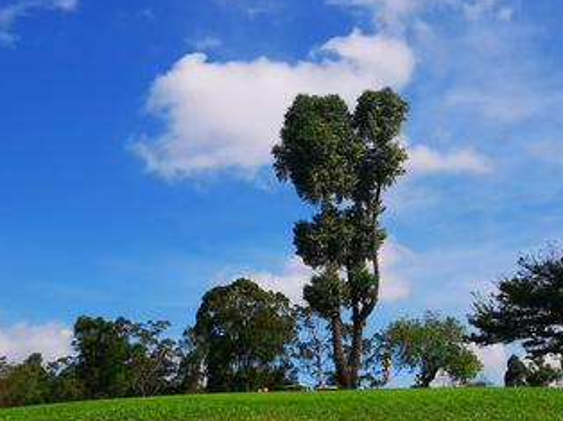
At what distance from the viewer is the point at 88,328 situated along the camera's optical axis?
70.9 meters

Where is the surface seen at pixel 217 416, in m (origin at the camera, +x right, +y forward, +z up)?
(-2.33, 29.28, -7.75)

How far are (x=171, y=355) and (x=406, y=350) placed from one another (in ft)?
71.9

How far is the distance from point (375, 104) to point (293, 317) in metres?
23.2

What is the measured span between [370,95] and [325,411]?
2925 centimetres

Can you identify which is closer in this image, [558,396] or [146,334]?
[558,396]

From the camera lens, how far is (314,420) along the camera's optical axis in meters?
28.8

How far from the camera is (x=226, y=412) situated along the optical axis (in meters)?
29.7

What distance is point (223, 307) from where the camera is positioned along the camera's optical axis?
67.8 m

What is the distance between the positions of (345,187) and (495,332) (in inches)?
580

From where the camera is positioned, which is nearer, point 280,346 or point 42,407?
point 42,407

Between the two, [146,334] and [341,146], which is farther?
[146,334]

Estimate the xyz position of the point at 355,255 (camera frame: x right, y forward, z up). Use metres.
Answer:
(5.06, 50.57, -2.98)

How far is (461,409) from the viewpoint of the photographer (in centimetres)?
2953

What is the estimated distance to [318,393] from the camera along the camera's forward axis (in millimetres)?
34349

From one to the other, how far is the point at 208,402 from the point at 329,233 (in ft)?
67.4

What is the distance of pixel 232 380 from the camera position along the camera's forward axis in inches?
2628

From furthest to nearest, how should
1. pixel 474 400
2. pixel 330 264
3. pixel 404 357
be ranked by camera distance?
pixel 404 357 → pixel 330 264 → pixel 474 400

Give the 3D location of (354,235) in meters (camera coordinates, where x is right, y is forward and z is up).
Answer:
(4.94, 50.49, -1.66)

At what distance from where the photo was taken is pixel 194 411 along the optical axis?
30123 mm

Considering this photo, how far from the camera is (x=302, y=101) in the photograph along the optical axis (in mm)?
52954

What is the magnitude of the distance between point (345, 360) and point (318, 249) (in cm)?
756

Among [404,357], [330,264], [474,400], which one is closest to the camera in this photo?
[474,400]
